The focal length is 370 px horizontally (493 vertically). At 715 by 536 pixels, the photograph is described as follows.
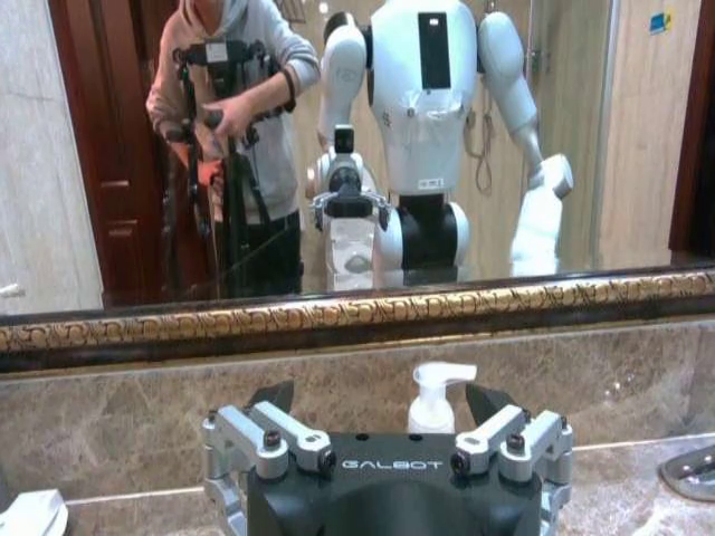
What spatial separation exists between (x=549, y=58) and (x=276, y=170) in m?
1.97

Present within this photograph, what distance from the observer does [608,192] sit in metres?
1.76

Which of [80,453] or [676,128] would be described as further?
[676,128]

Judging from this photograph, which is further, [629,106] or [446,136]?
[629,106]

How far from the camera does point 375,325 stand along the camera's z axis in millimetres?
282

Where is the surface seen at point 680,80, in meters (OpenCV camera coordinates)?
(1.219, -0.537, 1.396)

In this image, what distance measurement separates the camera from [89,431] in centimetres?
29.6

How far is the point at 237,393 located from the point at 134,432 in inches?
3.49

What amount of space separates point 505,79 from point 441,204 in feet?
0.67

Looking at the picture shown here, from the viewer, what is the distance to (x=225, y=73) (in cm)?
85.8

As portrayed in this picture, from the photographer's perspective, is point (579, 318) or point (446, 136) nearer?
point (579, 318)

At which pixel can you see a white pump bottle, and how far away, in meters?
(439, 399), 0.227 meters

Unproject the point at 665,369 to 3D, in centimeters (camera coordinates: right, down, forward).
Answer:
(24.8, 6.1, 29.7)

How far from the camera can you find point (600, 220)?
71.54 inches

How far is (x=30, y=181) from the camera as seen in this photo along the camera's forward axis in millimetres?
751

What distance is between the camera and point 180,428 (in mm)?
299

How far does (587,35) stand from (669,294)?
206.2cm

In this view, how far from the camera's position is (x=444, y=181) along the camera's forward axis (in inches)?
24.62
